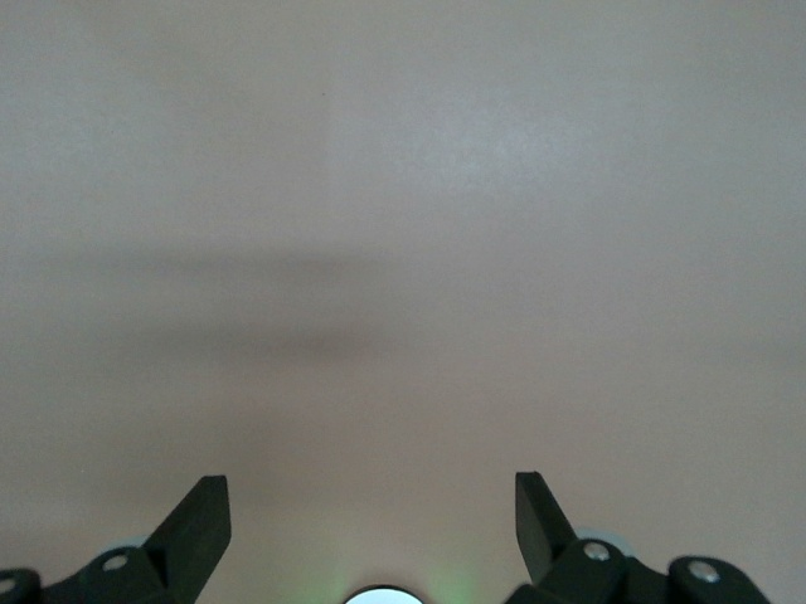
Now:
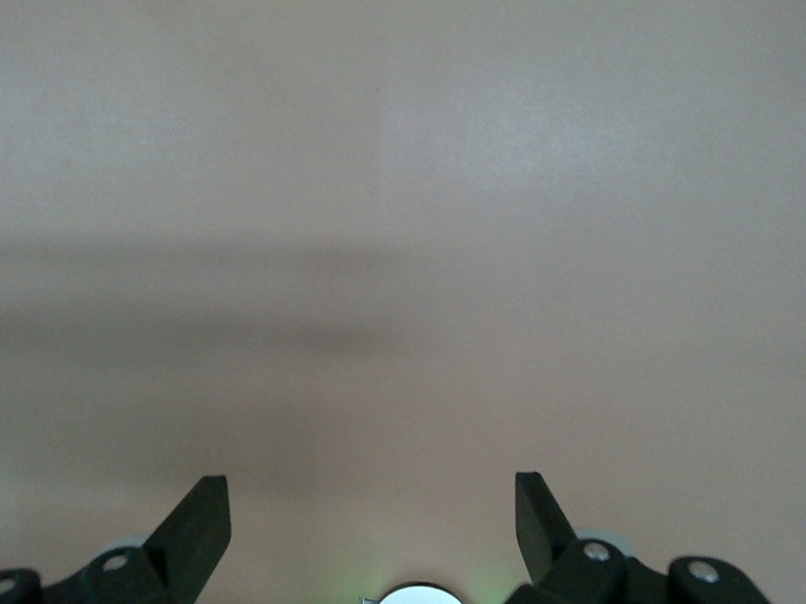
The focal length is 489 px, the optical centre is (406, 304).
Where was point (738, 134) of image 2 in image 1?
[669, 137]
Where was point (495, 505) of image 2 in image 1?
[453, 503]
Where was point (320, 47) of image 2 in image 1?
[264, 51]
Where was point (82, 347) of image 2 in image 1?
[19, 361]
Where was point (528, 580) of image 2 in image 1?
on the gripper
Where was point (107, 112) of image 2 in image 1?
[40, 115]
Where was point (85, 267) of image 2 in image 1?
[20, 277]
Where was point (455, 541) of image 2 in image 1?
[414, 542]
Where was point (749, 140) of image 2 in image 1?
[679, 143]
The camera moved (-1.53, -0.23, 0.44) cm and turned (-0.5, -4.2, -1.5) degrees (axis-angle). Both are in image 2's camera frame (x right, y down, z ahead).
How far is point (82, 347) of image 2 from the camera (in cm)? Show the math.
Match in image 1: (19, 361)
Lens distortion: small
Without the rotation = (19, 361) rotated by (0.5, 4.2, 1.5) degrees = (73, 345)
Shift in x = 73 − 82 = -9 px, too small to triangulate
Depth ≈ 65.0 cm
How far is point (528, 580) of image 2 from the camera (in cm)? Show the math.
Match in image 1: it moves with the camera, so can't triangulate
Depth ≈ 67.9 cm
